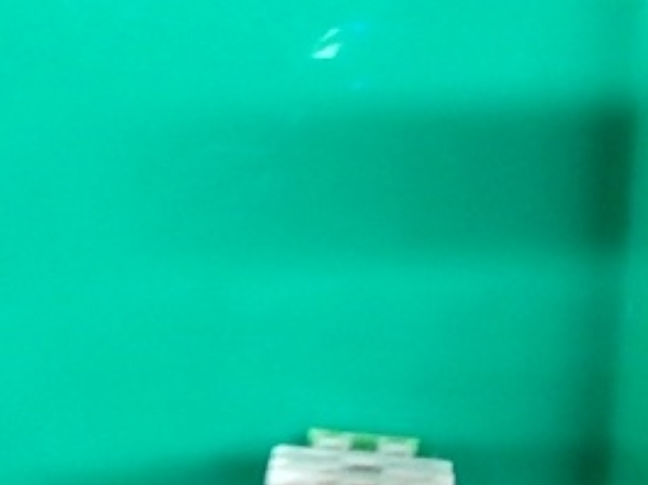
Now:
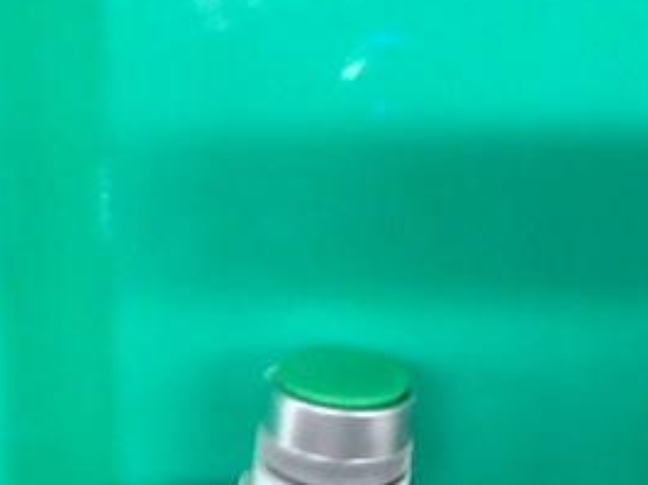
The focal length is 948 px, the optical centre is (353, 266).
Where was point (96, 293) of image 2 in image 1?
out of view
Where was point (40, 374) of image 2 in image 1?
out of view
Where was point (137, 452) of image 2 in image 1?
out of view
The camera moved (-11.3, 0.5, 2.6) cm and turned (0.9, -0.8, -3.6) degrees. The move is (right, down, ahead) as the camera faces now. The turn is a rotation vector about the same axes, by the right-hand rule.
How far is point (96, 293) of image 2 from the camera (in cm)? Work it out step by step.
Match in image 1: out of view, so can't triangulate
Depth by eye ≈ 17.4 cm
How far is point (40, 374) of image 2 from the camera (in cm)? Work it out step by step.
Match in image 1: out of view, so can't triangulate
Depth by eye ≈ 16.4 cm
